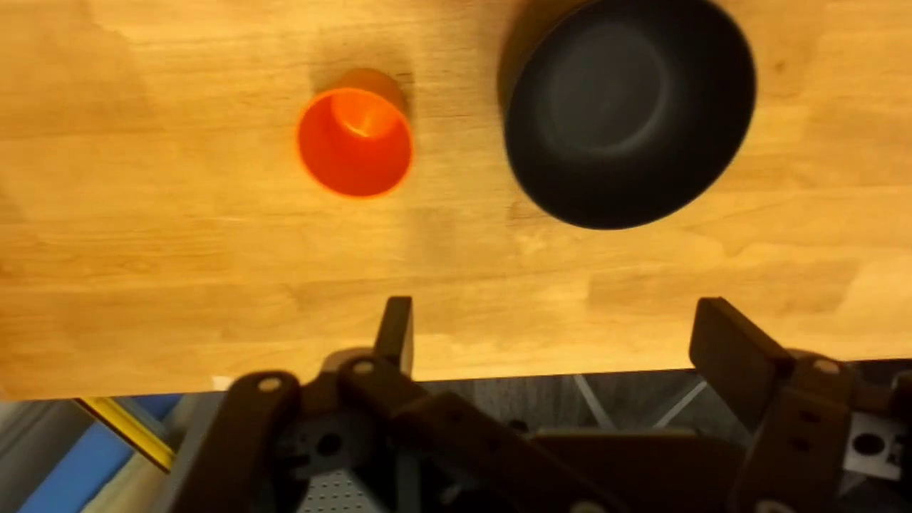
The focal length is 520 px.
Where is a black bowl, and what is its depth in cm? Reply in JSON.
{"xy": [635, 91], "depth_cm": 40.4}
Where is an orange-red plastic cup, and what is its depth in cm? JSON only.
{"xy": [356, 144], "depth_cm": 41.0}
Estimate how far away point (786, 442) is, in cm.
8.5
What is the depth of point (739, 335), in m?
0.14
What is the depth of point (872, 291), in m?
0.54
